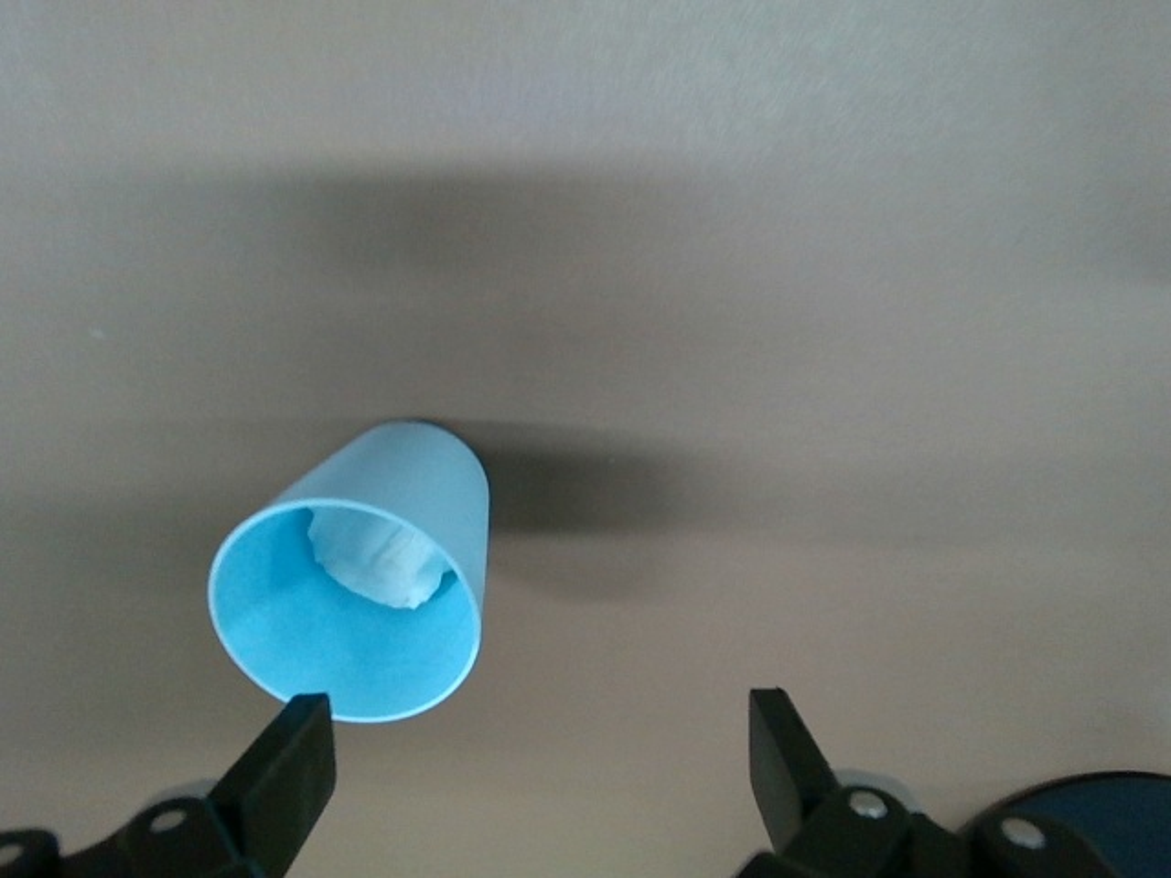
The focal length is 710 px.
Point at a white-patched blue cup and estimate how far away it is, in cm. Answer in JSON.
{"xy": [299, 631], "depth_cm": 23.1}
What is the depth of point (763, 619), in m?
0.29
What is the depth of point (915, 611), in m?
0.29
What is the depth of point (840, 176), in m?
0.22
